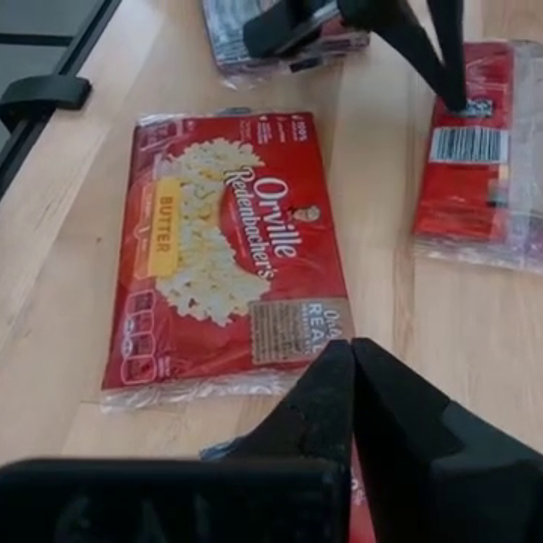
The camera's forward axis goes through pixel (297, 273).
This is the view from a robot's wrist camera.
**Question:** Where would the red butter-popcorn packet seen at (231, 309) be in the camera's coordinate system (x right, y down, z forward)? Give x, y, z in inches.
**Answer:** -1.1, 0.6, 8.3

